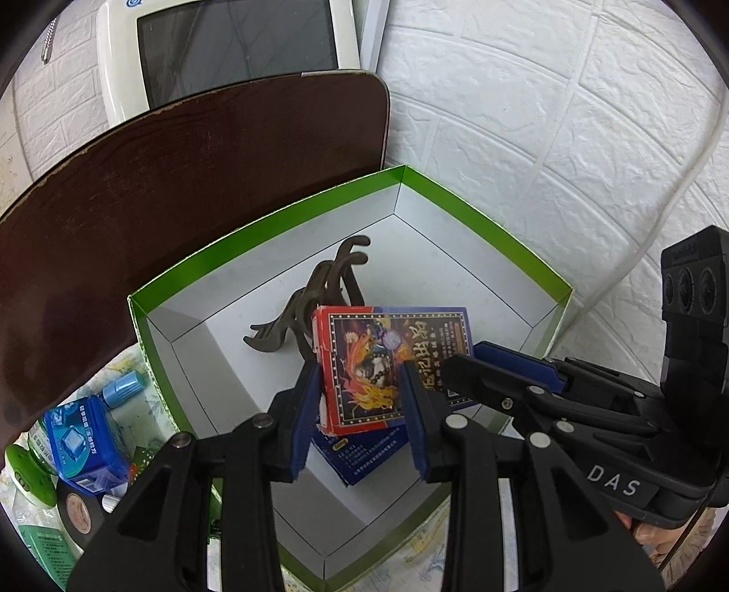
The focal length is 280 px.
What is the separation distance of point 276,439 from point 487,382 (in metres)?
0.09

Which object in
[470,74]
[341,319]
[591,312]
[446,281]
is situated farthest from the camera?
[446,281]

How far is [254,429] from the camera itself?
0.234 ft

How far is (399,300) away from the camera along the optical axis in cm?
24.4

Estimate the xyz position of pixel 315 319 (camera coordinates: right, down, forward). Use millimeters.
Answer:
(-22, 8, 119)

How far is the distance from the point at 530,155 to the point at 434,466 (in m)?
0.21

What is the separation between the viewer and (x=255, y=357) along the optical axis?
19.4 cm

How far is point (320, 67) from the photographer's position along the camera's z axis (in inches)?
6.77

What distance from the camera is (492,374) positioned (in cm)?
10.8

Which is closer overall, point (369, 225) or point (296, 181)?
point (296, 181)

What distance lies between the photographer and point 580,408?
0.07 meters

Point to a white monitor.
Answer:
(237, 46)

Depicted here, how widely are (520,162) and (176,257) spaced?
10.41 inches

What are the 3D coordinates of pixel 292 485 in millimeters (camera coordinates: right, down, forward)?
(-48, 120, 148)

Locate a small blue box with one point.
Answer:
(82, 446)

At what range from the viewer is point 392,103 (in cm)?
22.4

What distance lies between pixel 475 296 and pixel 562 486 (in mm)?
223

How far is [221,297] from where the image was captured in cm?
20.2

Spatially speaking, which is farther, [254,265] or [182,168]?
[254,265]

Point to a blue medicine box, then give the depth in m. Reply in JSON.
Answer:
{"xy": [360, 456], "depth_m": 0.150}

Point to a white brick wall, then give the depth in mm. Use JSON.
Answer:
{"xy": [546, 114], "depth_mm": 137}

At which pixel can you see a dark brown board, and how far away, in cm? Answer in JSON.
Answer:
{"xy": [182, 182], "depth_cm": 13.0}

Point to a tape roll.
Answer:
(79, 509)
